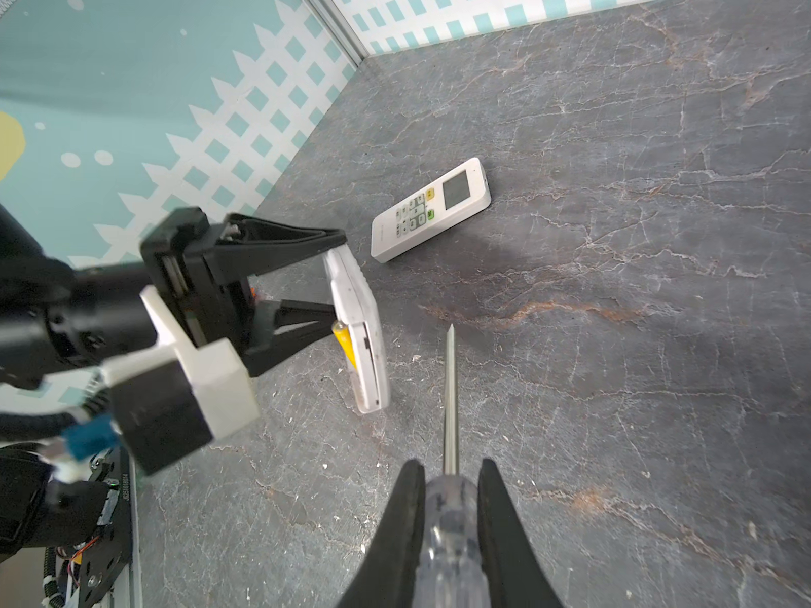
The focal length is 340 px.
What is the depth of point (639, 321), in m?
0.203
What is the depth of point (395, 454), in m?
0.250
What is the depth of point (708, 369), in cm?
17.6
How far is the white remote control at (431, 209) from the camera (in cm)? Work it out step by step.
Physical size ≈ 13.1 cm
Edge pixels: (371, 244), (485, 179)
Size in the image = √((485 − 371)² + (244 − 179)²) = 131 px
Distance = focal length × physical size ÷ size in the image = 340 × 13.1 ÷ 131 = 34.0 cm
